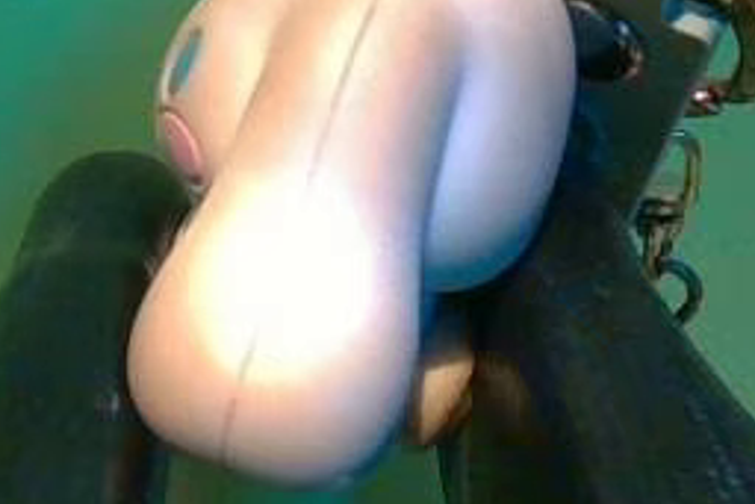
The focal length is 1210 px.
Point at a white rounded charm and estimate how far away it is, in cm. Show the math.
Location: (370, 84)
Edge pixels: (159, 124), (523, 246)
Apparent size = √((523 − 159)² + (246 − 124)²) = 384 px
True size ≈ 2.5 cm
Distance from the camera = focal length × true size ÷ apparent size = 1210 × 2.5 ÷ 384 = 7.9 cm
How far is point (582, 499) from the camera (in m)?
0.063
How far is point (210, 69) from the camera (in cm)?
8.0
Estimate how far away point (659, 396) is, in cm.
6.6
